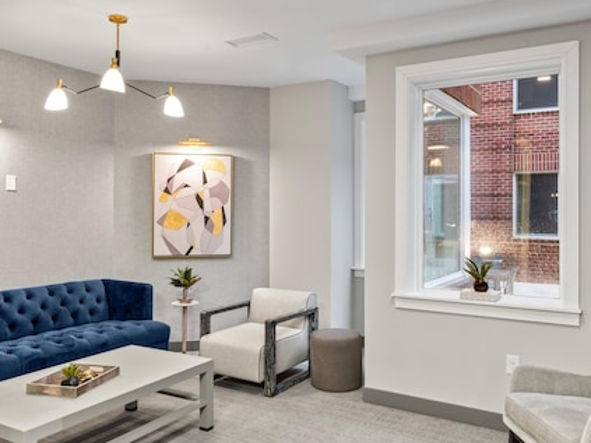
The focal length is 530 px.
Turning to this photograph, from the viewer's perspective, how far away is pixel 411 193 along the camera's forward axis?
3805 mm

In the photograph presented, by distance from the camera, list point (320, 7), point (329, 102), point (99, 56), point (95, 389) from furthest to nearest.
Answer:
point (329, 102), point (99, 56), point (320, 7), point (95, 389)

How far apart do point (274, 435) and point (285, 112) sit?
326cm

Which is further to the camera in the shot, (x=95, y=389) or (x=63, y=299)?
(x=63, y=299)

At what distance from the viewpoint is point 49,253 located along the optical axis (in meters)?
4.60

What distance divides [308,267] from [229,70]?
204 centimetres

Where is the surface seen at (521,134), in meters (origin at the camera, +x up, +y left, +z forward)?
(0.59, -1.55, 3.62)

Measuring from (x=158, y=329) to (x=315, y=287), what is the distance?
1.58 meters

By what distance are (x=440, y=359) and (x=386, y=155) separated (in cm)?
148

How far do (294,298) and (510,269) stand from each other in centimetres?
185

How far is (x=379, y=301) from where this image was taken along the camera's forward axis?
12.8 feet

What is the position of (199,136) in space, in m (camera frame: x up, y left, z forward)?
(0.86, 0.97, 5.33)

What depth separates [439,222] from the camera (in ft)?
13.0

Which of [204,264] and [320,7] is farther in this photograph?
[204,264]

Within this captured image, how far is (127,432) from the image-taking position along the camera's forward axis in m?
3.23

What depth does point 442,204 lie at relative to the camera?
3955mm

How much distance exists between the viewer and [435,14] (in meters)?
3.44

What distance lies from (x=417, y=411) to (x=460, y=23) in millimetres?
2615

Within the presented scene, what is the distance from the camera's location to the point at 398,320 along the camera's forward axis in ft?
12.5

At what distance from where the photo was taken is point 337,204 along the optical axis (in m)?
5.33

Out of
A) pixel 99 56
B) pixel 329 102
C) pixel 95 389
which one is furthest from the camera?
pixel 329 102

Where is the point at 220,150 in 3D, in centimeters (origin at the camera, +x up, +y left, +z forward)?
(72, 76, 539)
